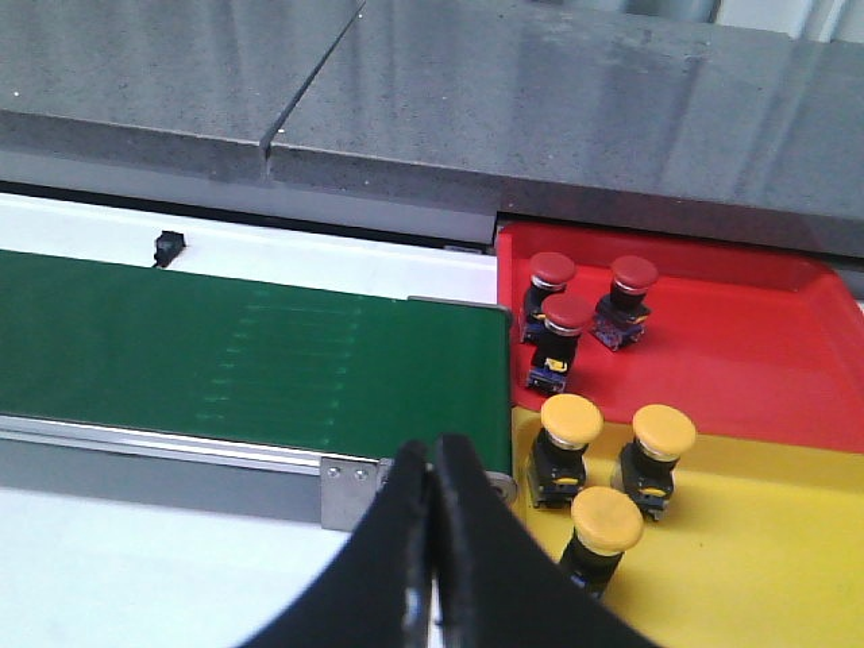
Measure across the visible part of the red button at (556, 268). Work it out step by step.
Physical size ≈ 3.7 cm
Edge pixels: (529, 264), (576, 272)
Size in the image = sqrt((576 - 529)^2 + (272 - 264)^2) = 48 px
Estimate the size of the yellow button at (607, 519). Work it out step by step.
Physical size ≈ 3.6 cm
Edge pixels: (573, 519), (641, 519)
Size in the image = 641 - 573 = 68 px
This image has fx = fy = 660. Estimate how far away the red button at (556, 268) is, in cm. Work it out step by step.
Depth = focal length * physical size / size in the image = 660 * 3.7 / 48 = 50.9 cm
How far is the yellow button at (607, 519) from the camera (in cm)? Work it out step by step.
Depth = focal length * physical size / size in the image = 660 * 3.6 / 68 = 34.9 cm
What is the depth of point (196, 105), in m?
0.659
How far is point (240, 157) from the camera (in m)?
0.622
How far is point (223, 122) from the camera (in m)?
0.637
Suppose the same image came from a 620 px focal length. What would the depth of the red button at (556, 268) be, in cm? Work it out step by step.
Depth = focal length * physical size / size in the image = 620 * 3.7 / 48 = 47.8 cm
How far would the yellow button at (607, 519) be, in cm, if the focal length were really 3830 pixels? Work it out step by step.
Depth = focal length * physical size / size in the image = 3830 * 3.6 / 68 = 202.8 cm
